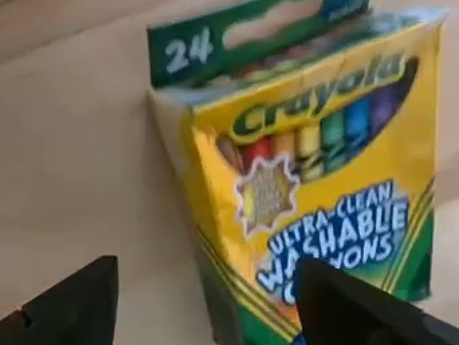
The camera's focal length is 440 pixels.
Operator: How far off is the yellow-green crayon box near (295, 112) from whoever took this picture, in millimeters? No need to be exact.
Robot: 124
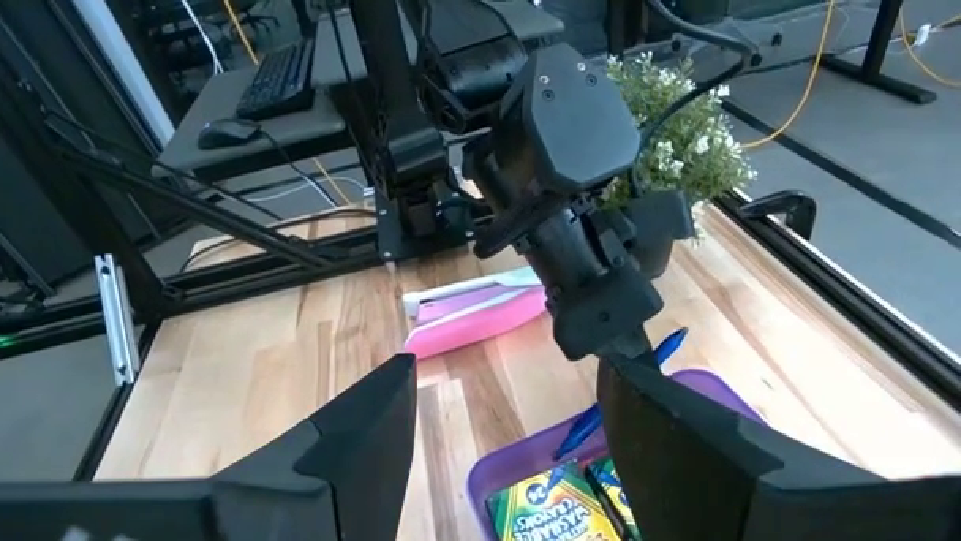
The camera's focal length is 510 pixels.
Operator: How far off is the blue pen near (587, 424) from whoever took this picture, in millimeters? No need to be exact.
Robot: 402
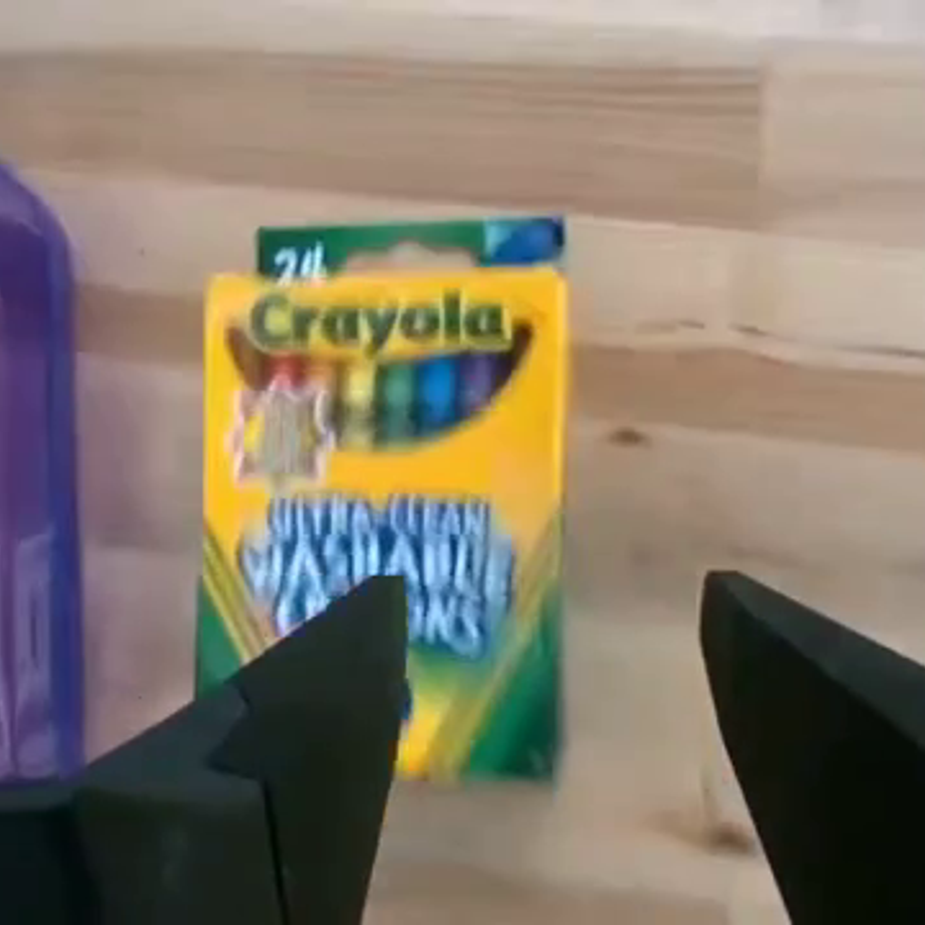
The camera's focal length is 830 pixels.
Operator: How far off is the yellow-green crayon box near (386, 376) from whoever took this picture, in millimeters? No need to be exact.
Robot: 155
